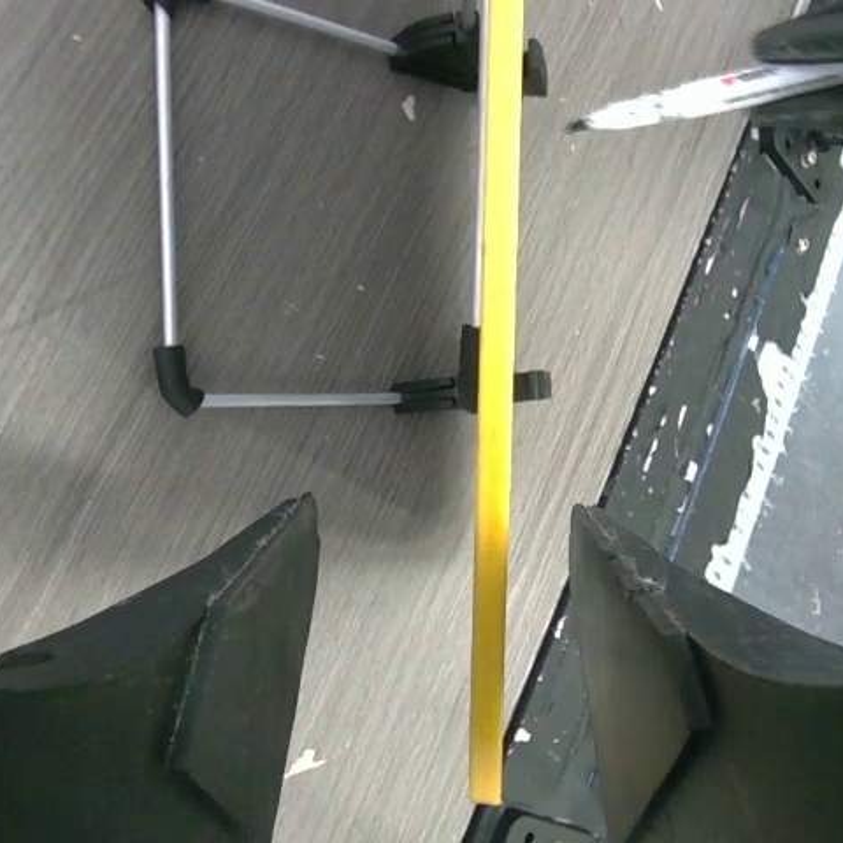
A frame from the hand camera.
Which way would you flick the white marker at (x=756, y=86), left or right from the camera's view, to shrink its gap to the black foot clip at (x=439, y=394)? left
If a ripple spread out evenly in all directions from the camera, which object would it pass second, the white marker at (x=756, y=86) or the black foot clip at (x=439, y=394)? the black foot clip
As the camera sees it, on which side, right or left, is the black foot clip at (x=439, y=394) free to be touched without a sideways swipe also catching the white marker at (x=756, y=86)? left
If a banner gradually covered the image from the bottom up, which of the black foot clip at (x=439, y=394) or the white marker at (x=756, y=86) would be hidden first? the black foot clip
